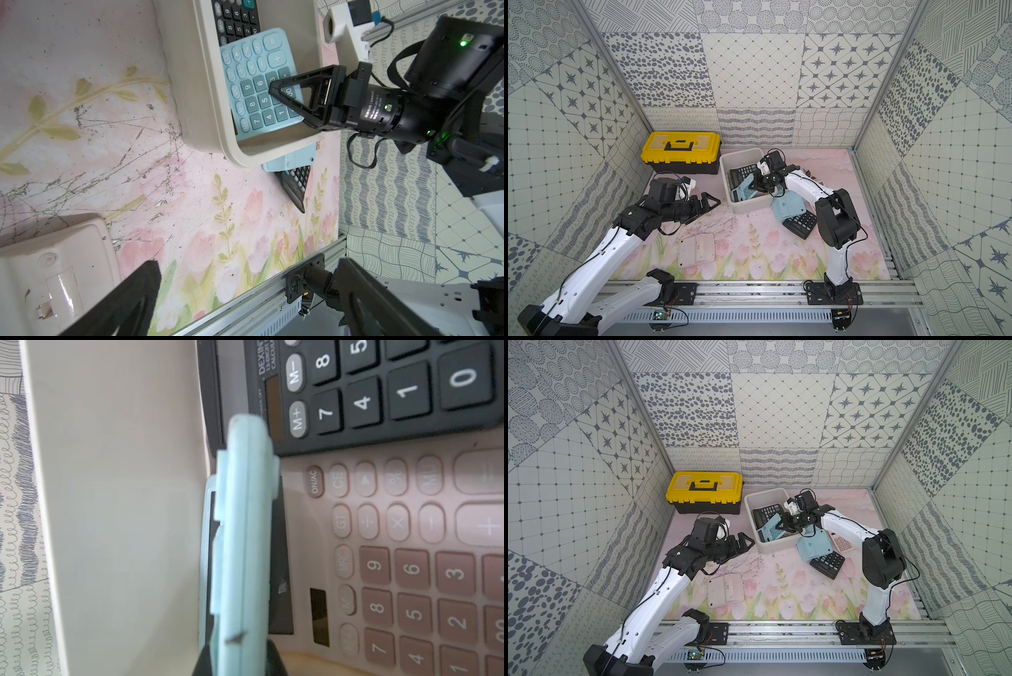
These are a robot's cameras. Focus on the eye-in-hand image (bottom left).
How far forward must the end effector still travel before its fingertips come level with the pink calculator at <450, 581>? about 0.041 m
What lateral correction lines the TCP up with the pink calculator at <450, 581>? right by 0.099 m
